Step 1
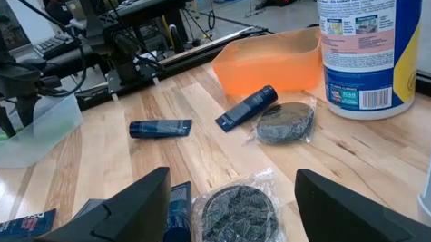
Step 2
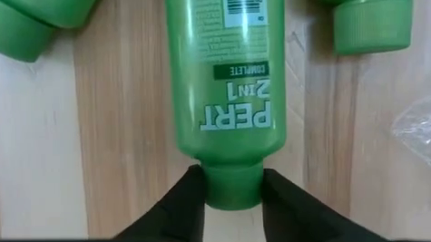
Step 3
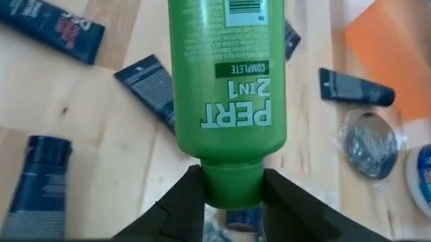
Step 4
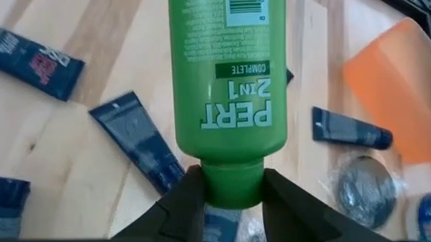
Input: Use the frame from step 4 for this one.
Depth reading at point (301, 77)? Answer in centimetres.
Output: 39.4
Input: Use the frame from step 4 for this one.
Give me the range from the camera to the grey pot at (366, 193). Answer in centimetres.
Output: 34.6
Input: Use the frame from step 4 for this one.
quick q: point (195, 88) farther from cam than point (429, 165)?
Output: no
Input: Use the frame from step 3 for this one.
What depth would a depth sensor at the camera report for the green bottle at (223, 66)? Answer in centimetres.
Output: 8.9
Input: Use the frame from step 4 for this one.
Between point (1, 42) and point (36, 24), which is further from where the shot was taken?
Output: point (36, 24)
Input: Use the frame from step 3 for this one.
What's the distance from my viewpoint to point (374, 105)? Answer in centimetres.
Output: 40.1
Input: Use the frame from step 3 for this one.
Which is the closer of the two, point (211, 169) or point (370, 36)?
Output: point (211, 169)
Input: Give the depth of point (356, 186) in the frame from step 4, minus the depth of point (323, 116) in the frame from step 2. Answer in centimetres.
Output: 22.8
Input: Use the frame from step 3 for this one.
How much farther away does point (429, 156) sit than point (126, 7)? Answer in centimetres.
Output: 8.3
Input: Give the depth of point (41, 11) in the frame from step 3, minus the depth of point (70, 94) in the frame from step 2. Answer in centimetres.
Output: 11.6
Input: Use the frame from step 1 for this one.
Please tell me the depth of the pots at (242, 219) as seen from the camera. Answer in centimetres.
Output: 28.7
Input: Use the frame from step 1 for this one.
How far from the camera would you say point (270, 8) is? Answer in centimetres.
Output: 444.8
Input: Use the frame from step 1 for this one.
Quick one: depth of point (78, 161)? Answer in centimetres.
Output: 50.2
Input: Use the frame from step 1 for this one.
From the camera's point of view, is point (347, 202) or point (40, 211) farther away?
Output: point (40, 211)
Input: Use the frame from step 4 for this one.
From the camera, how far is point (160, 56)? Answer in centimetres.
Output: 31.3
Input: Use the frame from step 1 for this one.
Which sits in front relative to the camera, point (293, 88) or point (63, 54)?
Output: point (293, 88)
